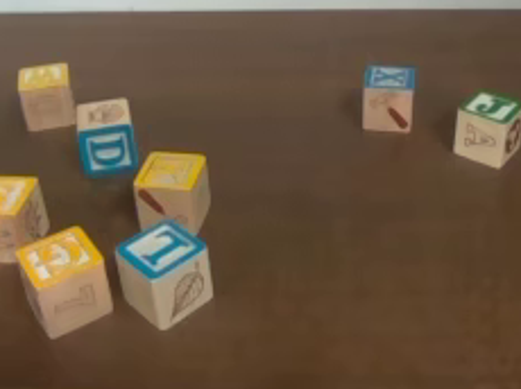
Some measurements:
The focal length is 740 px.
A guess about which side of the wooden cube @ (166, 277) the yellow-faced cube @ (1, 211) is on turned out incorrect. Which side was guessed, left or right?
Answer: right
Picture this frame reflected across its vertical center line. On which side of the wooden cube @ (166, 277), left or right, does the yellow-faced cube @ (1, 211) land?
Answer: right
